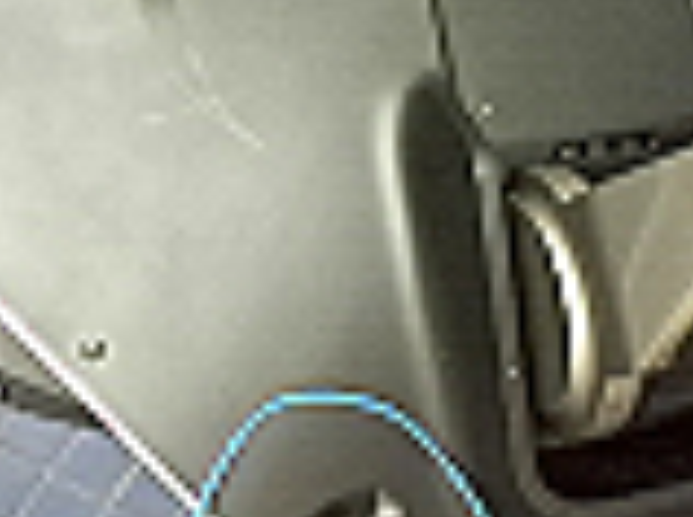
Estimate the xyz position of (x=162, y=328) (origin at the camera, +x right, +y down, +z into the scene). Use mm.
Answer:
(-79, 30, 363)

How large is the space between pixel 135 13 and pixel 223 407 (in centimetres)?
18.2

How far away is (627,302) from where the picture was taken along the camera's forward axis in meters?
0.293

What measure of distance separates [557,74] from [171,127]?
0.210m

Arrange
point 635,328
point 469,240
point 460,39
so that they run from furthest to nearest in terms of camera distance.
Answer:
point 460,39 → point 469,240 → point 635,328

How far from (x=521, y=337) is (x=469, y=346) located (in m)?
0.025

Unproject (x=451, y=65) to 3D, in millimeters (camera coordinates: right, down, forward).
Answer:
(57, -105, 419)

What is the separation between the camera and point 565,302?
31.2 centimetres

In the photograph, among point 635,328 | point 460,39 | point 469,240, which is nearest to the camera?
point 635,328

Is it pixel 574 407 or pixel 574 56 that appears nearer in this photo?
pixel 574 407

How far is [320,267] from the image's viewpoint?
0.373 m

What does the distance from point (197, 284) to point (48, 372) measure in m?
0.073

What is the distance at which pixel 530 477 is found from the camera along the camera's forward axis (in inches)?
14.16

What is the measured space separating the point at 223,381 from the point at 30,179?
0.119m

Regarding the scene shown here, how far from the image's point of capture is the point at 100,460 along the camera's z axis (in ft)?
2.203

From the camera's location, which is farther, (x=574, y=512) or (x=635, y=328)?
(x=574, y=512)

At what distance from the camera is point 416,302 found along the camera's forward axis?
376 mm

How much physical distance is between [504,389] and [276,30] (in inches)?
7.84

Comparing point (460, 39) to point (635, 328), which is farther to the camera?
point (460, 39)

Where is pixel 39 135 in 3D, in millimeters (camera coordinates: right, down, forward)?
(-130, -53, 360)

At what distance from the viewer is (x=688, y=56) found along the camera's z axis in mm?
440

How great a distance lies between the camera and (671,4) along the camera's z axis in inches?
17.38

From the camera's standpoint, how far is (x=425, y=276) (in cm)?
37.4
